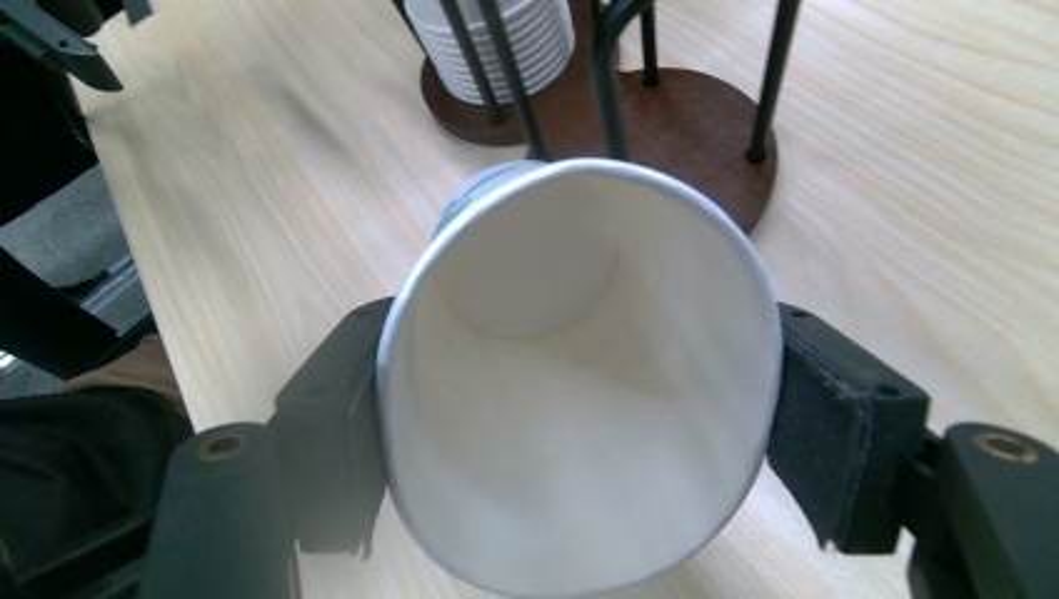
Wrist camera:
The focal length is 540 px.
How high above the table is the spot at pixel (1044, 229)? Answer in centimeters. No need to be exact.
0 cm
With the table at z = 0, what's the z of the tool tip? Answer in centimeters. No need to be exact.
10 cm
